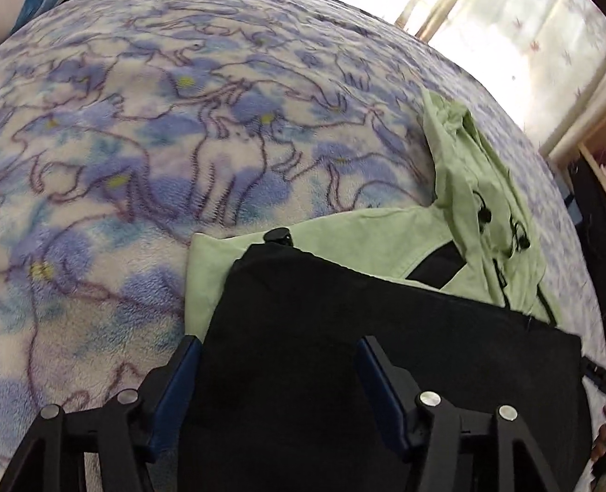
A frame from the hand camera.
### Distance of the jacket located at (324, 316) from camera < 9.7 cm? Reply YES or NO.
NO

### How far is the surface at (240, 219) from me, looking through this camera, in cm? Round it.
Roughly 17 cm

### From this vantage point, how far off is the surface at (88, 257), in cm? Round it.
Roughly 12 cm

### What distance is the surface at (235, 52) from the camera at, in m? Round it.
Roughly 0.26 m

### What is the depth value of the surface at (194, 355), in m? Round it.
Roughly 0.10 m

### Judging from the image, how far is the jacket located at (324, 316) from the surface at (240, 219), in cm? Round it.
Roughly 8 cm

